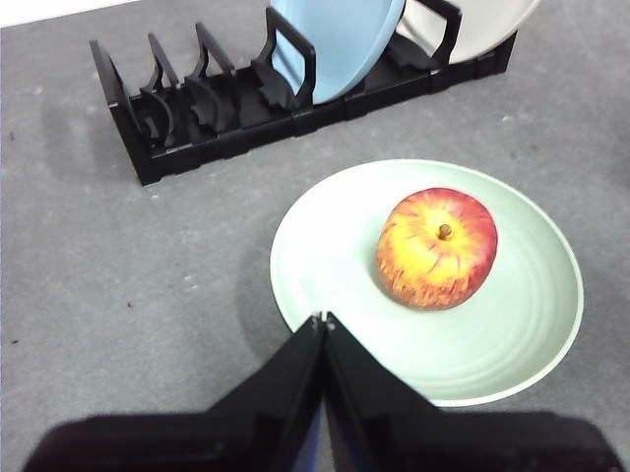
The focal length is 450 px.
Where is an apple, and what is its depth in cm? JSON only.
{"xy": [436, 250], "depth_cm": 25.0}
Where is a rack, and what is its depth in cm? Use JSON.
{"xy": [178, 127], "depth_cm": 40.8}
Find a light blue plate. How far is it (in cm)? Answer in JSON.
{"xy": [348, 31], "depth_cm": 40.4}
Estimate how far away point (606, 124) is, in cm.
43.0
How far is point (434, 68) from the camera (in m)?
0.46
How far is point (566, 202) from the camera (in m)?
0.36
